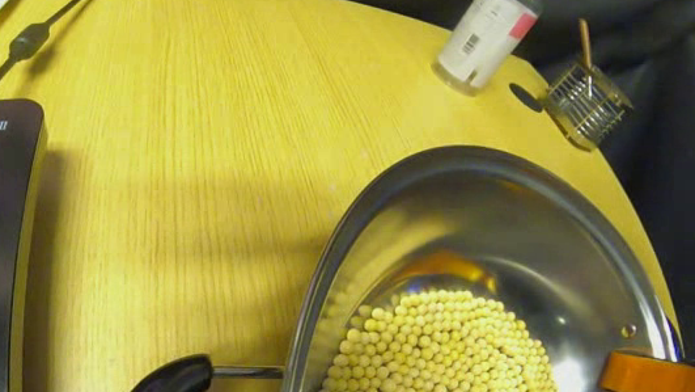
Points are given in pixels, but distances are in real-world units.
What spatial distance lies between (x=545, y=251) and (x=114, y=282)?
9.03 inches

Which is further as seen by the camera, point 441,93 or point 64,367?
point 441,93

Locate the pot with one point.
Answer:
(490, 282)

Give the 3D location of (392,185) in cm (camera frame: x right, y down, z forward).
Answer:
(1.7, -0.5, 15.7)

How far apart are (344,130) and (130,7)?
0.737ft

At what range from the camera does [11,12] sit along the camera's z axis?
24.2 centimetres

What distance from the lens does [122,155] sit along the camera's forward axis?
0.196 meters

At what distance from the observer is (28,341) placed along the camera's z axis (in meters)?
0.120

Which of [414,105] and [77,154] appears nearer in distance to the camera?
[77,154]

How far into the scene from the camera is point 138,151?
20.2cm

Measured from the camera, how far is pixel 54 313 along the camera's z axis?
0.435 feet

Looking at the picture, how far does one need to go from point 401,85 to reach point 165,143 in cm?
22.1

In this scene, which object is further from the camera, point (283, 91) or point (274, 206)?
point (283, 91)

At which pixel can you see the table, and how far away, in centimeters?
[187,138], 22.2 centimeters

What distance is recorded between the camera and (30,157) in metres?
0.125

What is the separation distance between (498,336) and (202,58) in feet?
0.933

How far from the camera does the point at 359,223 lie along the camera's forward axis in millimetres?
141

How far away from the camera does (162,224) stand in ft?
0.596

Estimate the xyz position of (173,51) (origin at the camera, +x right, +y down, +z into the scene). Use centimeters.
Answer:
(-11.8, -12.4, 27.1)
